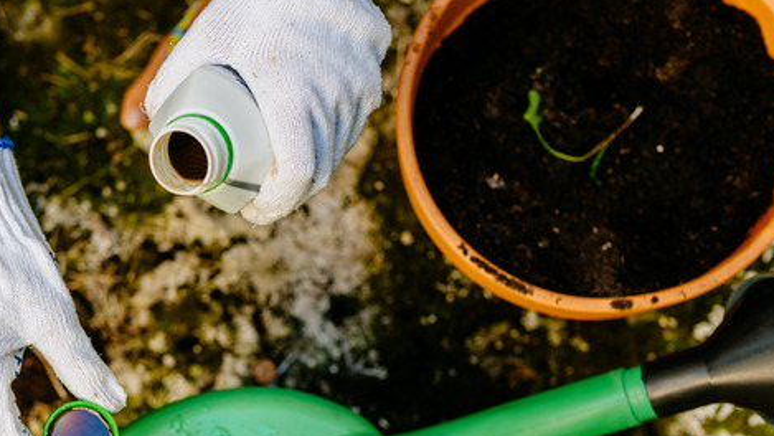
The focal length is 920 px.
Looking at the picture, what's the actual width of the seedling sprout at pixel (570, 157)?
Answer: 0.058 m
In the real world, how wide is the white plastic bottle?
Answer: 0.073 m
